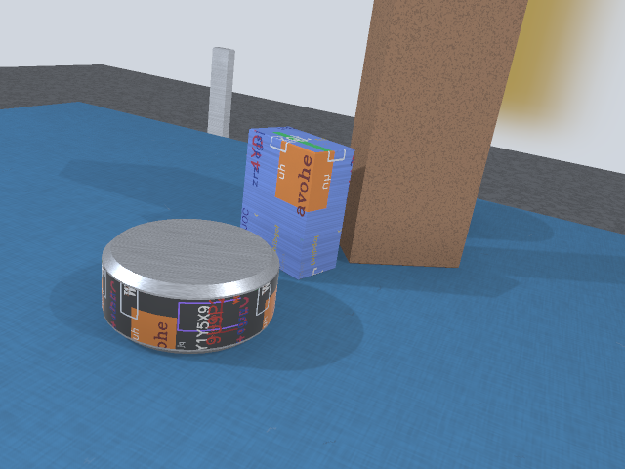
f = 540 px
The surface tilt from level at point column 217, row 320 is 90 deg.
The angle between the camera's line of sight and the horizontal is 22 deg.
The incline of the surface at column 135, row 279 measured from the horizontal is 44 deg.
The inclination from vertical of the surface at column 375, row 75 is 0 deg.
